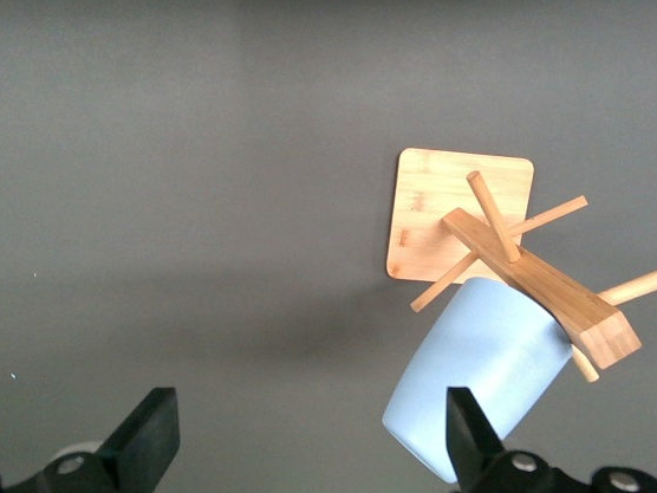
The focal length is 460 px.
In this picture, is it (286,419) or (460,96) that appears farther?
(286,419)

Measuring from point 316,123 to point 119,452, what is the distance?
47.0 cm

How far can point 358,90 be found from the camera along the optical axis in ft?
1.74

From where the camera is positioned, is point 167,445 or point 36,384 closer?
point 167,445

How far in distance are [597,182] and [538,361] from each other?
38.9cm

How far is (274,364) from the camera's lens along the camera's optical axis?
61.5cm

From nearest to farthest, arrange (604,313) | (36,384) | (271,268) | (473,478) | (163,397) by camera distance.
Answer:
(473,478) → (163,397) → (604,313) → (271,268) → (36,384)

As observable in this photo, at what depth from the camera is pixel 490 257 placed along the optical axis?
377 mm

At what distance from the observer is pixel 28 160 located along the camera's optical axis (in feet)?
1.82

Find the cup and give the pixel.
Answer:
(476, 388)

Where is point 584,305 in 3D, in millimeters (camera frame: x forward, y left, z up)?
(252, -143, -33)

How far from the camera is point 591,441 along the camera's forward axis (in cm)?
63.5

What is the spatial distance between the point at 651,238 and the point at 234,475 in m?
0.65

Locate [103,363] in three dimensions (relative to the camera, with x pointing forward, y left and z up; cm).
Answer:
(61.8, 30.4, -15.8)

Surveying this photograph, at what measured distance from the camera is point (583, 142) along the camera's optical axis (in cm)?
54.1

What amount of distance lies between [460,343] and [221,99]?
1.337 ft

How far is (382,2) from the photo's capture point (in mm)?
508

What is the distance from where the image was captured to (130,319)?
23.73 inches
